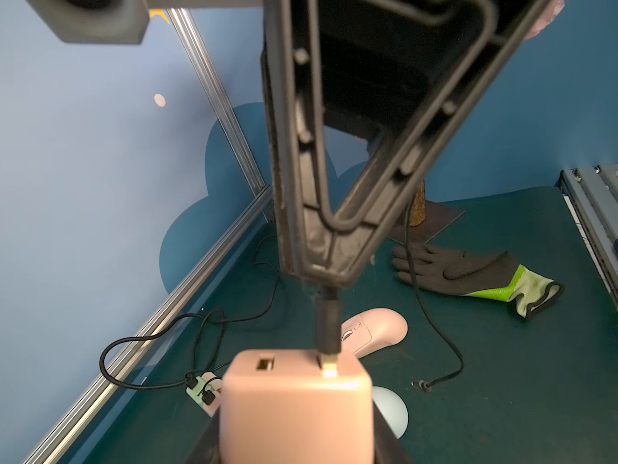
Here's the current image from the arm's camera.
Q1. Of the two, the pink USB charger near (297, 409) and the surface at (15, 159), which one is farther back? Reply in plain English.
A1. The more distant is the surface at (15, 159).

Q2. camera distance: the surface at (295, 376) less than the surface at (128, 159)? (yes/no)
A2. Yes.

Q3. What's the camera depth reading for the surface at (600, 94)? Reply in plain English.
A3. About 0.483 metres.

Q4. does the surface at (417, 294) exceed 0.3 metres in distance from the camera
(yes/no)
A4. Yes.

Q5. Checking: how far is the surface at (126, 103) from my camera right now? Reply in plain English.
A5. Its depth is about 0.491 metres.

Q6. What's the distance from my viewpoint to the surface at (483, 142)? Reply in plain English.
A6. About 0.556 metres.

